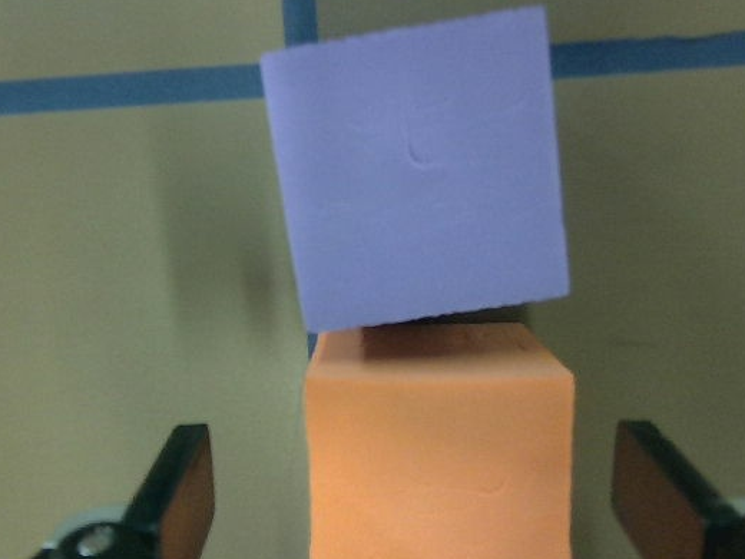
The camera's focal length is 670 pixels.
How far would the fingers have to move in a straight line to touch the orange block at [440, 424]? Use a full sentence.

From the fingertips, the distance to the orange block at [440, 424] comes to 0.6 in.

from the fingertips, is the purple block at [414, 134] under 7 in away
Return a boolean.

True

